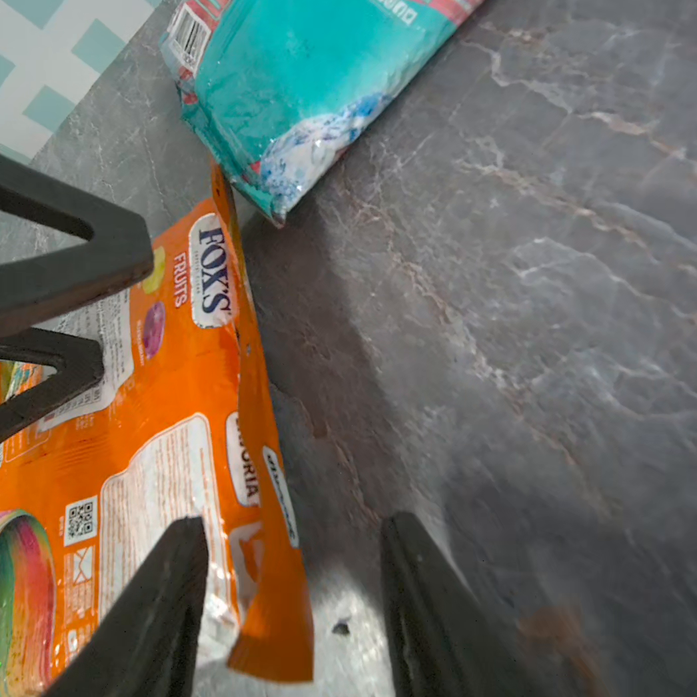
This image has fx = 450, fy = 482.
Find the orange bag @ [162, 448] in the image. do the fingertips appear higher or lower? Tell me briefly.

In the image, the fingertips appear lower than the orange bag @ [162, 448].

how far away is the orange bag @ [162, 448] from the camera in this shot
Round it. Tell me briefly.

I'd estimate 13 cm.

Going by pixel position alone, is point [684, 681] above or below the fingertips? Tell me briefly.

In the photo, point [684, 681] is below the fingertips.

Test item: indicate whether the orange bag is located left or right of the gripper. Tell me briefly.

That's left.

